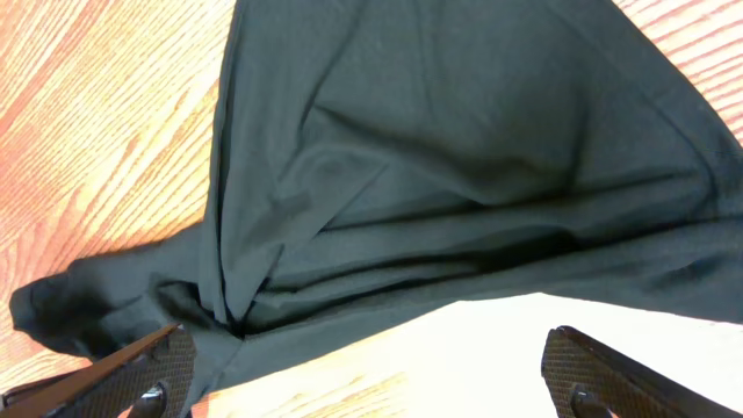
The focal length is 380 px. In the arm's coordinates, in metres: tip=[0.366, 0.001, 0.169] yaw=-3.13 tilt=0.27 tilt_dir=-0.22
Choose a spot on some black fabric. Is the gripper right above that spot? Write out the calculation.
Black fabric: pixel (473, 152)
Going straight down, the gripper lands at: (437, 172)
Error right in the picture ~ 0.021 m
Error up in the picture ~ 0.013 m
Picture right, in the arm's axes = (cos(yaw), sin(yaw)) = (cos(-3.13), sin(-3.13)) = (-1.000, -0.012)
Picture up, in the arm's axes = (-sin(yaw), cos(yaw)) = (0.012, -1.000)
Move = error right * picture right + error up * picture up = 0.021 * (-1.000, -0.012) + 0.013 * (0.012, -1.000) = (-0.021, -0.013) m
Goal = tip + move = (0.366, 0.001) + (-0.021, -0.013) = (0.345, -0.012) m
Distance to move = sqrt((-0.021)**2 + (-0.013)**2) = 0.025 m
Lined up (within 0.02 m)? 0.025 >= 0.02, so no
